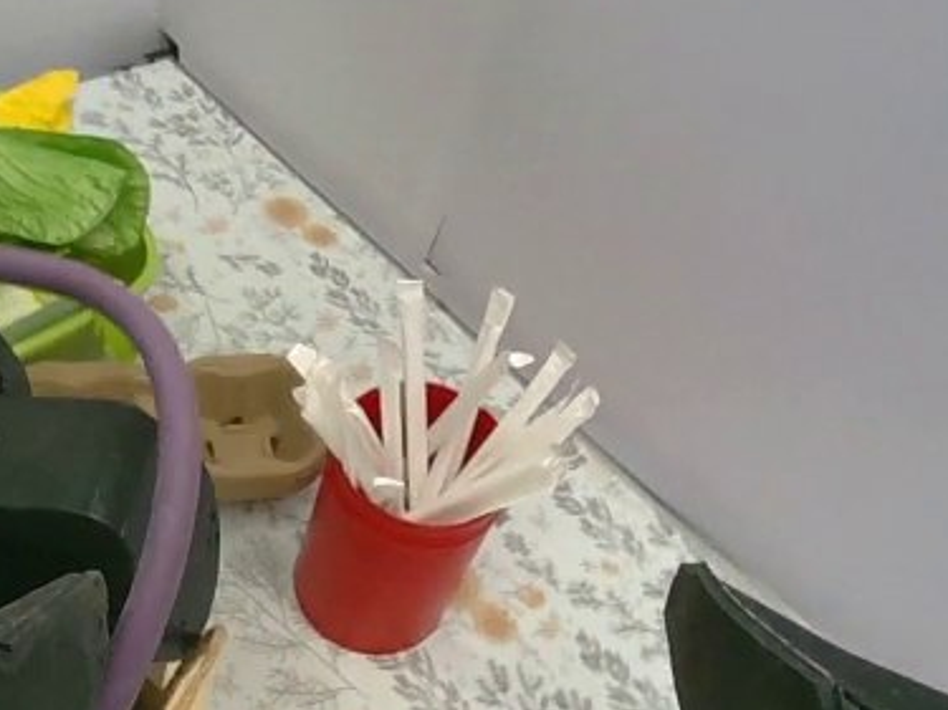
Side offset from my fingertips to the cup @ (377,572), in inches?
From here, 0.4 inches left.
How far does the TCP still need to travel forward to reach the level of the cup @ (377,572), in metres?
Roughly 0.241 metres.
